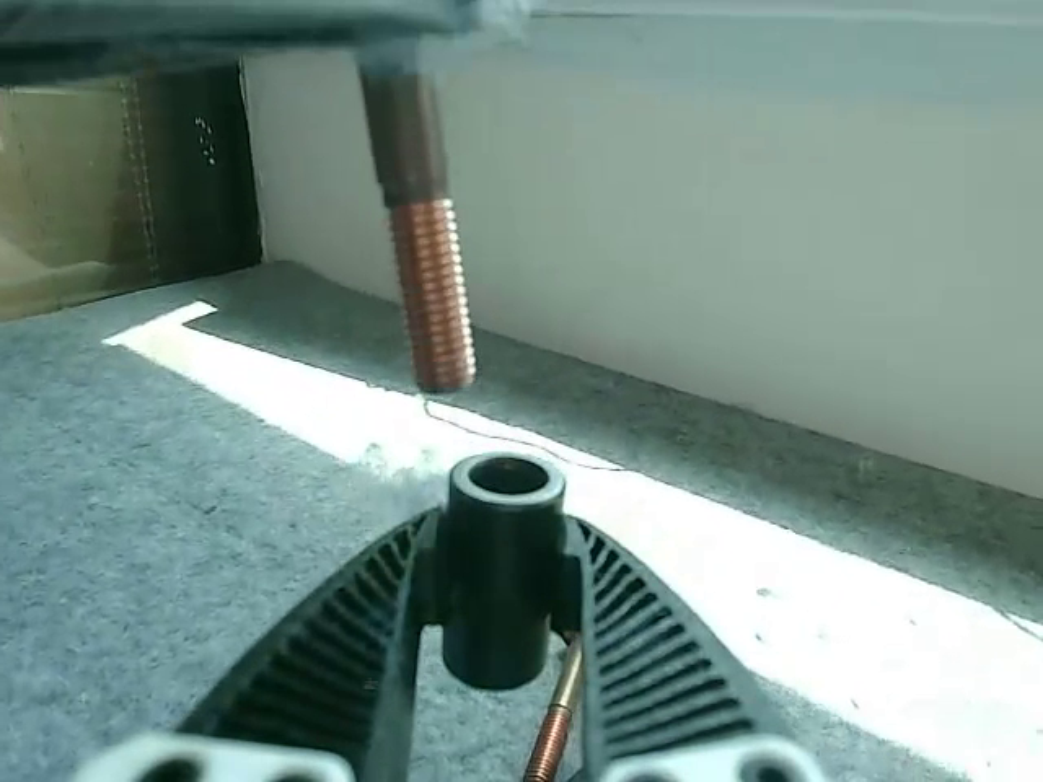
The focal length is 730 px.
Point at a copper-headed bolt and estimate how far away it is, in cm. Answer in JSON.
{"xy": [400, 98], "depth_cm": 10.0}
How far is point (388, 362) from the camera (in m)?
0.548
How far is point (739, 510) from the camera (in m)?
0.393
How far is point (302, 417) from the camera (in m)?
0.464
